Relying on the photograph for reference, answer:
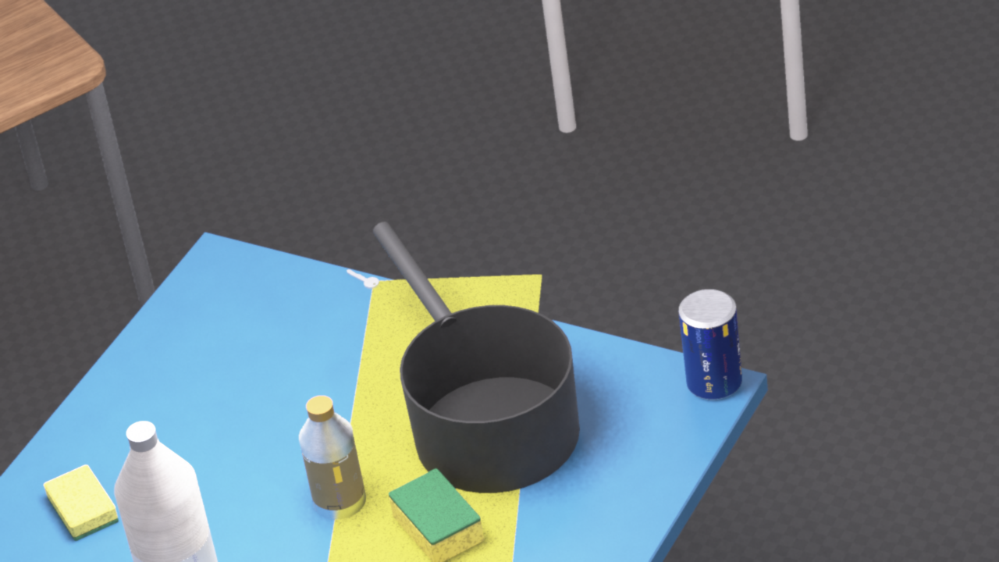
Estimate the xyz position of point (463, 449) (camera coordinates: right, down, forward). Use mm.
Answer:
(-41, 192, 3498)

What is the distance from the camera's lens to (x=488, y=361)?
366.3 centimetres

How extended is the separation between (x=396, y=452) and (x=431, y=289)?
0.197 m

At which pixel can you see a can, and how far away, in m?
[710, 344], 3.550 m

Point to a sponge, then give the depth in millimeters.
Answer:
[436,516], 3468 millimeters

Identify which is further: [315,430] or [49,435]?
[49,435]

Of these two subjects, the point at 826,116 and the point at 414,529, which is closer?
the point at 414,529

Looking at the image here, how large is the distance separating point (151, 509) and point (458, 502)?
0.398m

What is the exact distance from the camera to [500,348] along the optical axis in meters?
3.650

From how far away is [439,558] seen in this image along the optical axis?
11.344ft

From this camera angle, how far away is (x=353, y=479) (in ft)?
11.516

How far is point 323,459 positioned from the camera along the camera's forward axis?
11.396 ft

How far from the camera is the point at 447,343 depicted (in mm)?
3627

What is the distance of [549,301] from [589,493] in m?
1.218

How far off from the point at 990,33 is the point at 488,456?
1900 millimetres

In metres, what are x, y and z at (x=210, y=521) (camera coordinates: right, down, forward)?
(-0.334, 0.278, 3.559)

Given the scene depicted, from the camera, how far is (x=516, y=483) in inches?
139.07

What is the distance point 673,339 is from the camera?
462.1 cm
